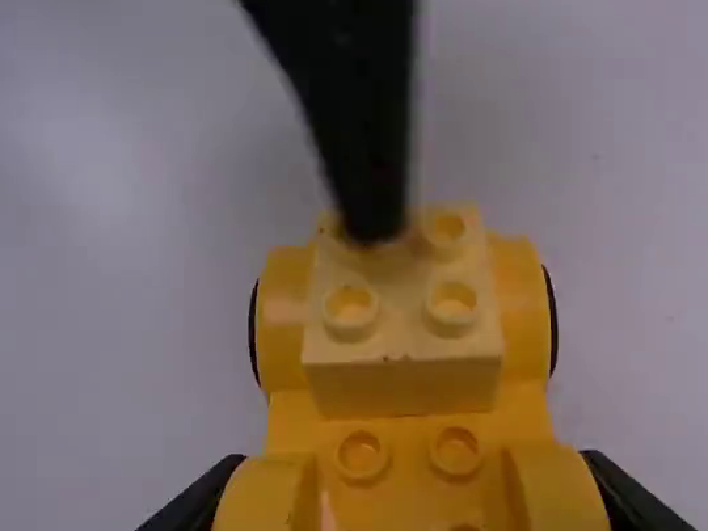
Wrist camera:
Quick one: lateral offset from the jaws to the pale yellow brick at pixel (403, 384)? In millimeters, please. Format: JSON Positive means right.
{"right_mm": -3}

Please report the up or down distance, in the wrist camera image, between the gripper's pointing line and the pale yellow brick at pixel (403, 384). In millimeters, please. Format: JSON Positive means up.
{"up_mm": 25}

